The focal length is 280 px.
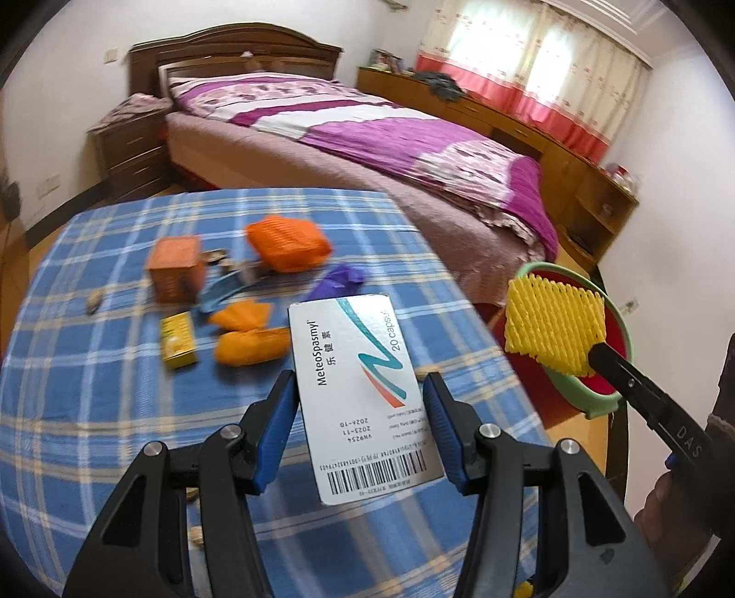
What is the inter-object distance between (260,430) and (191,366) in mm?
155

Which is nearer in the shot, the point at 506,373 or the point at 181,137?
the point at 506,373

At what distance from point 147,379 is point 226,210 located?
0.251 meters

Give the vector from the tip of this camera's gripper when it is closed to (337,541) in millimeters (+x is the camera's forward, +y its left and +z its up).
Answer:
(4, 17, -118)

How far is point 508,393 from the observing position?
0.243m

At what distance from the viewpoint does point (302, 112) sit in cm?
108.1

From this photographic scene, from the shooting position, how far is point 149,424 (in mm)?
148

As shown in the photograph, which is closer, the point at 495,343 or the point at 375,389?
the point at 375,389

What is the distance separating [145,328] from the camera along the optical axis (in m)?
0.197

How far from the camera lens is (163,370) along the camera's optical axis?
0.180 m

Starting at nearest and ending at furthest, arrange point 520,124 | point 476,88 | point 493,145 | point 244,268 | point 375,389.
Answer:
point 375,389, point 244,268, point 493,145, point 520,124, point 476,88

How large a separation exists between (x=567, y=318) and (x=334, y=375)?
156mm

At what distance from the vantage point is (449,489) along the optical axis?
172 mm

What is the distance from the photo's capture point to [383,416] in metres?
0.104

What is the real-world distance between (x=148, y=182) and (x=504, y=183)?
1830mm

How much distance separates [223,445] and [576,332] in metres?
0.201

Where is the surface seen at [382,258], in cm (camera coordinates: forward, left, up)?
(33.9, -2.2, 5.6)

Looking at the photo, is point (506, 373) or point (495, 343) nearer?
point (506, 373)

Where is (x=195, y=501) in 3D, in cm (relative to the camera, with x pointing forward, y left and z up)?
(12.6, 11.1, -12.9)

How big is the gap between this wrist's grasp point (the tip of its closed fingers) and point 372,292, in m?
0.171

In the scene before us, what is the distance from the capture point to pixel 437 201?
0.737 m

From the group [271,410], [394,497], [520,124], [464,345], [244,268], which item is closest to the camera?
[271,410]

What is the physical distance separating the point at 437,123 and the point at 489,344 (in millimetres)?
1861

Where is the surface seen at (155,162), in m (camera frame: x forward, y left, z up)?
(1.140, 1.206, 0.817)

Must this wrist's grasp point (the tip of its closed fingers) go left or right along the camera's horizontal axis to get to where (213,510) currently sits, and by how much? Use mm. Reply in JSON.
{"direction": "left", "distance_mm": 34}

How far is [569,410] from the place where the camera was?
278 millimetres

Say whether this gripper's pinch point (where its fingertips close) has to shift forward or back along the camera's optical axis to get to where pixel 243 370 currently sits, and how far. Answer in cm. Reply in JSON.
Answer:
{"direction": "forward", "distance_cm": 7.2}
